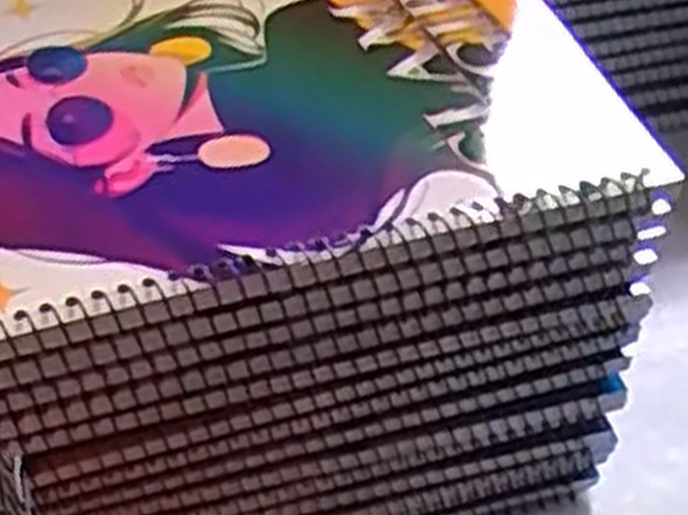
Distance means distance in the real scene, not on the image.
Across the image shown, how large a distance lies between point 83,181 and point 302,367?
0.08m

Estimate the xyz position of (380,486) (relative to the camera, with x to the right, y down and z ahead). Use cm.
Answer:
(1.2, 7.6, 37.8)

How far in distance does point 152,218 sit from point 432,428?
4.76 inches

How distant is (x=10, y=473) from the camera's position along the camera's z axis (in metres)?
0.31

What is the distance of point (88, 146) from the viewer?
1.026ft

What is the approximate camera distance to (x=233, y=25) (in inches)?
13.94

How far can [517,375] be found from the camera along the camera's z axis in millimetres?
360

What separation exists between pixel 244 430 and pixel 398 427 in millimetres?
53

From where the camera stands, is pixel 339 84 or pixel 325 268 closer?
pixel 325 268

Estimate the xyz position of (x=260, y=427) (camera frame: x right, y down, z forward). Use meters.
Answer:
(-0.025, 0.050, 0.334)

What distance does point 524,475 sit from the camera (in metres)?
0.40

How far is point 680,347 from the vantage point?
1.536 ft

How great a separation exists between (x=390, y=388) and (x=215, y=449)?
56mm

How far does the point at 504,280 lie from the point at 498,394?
5.9 cm

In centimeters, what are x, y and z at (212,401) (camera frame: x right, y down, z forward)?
(-3.7, 4.0, 31.7)

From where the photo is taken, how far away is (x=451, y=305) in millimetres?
320

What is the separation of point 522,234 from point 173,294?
0.10 metres

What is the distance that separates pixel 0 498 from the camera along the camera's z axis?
31.5 cm

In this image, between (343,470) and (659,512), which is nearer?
(343,470)

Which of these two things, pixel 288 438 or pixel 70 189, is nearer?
pixel 70 189

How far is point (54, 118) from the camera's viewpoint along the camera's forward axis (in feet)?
1.04

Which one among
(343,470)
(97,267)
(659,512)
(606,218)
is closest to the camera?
(97,267)

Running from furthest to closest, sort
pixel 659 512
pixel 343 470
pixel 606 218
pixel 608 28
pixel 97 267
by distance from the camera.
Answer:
pixel 608 28 → pixel 659 512 → pixel 343 470 → pixel 606 218 → pixel 97 267
